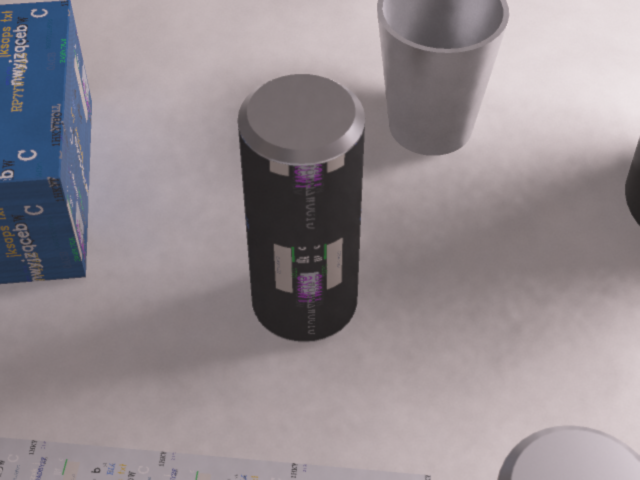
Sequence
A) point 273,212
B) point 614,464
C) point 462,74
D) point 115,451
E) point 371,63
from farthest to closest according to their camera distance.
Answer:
point 371,63, point 462,74, point 115,451, point 273,212, point 614,464

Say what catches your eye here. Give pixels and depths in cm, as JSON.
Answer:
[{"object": "can", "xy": [302, 203], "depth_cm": 47.3}]

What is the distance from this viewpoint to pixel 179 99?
66.6 centimetres

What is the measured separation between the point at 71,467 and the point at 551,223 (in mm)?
277

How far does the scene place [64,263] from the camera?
57.1cm

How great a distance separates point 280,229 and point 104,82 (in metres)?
0.24

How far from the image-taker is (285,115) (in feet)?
1.53

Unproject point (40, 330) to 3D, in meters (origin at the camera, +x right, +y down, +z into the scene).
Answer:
(-0.138, 0.045, 0.561)

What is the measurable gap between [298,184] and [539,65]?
27.6 cm

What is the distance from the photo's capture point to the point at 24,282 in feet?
1.90

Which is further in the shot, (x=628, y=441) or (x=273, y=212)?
(x=628, y=441)

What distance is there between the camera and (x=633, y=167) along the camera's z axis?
0.60m

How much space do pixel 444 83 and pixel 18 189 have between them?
220mm

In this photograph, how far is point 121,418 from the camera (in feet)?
1.74

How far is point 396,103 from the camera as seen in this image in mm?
616

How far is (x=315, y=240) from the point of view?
19.38 inches

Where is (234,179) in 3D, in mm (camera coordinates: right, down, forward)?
(-47, -33, 626)

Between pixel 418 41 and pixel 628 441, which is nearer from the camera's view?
pixel 628 441
